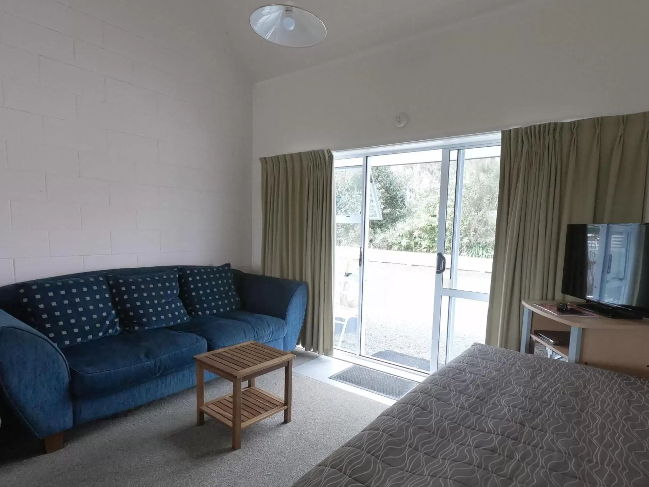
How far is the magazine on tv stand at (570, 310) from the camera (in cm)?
210.5
